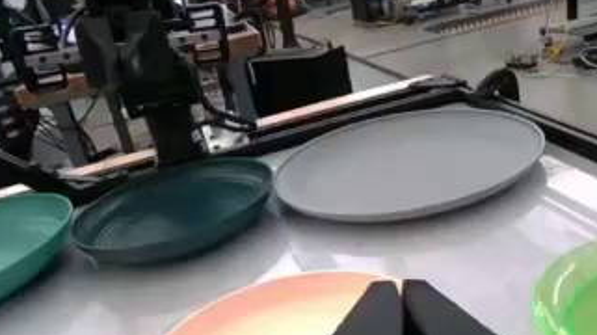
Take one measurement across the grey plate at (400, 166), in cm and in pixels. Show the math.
True size ≈ 25.3 cm
Opposite edges: (276, 188), (544, 143)
Apparent size = √((544 − 276)² + (188 − 143)²) = 272 px
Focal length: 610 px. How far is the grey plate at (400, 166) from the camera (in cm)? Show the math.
Depth = focal length × true size / apparent size = 610 × 25.3 / 272 = 56.7 cm
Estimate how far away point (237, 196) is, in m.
0.595
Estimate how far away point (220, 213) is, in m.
0.574
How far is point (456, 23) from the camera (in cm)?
505.6
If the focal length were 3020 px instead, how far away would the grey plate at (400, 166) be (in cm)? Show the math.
Depth = focal length × true size / apparent size = 3020 × 25.3 / 272 = 280.9 cm
